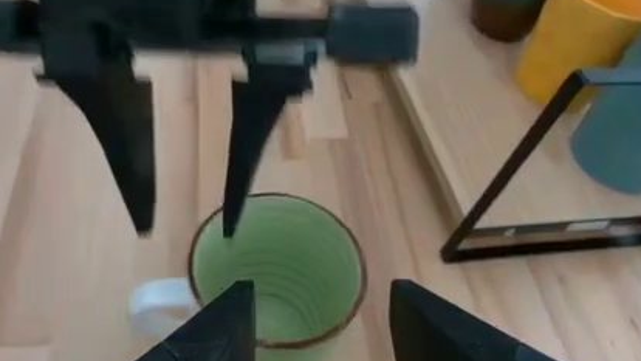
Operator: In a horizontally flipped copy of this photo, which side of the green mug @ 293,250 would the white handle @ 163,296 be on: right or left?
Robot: Right
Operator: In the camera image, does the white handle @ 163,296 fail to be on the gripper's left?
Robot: No
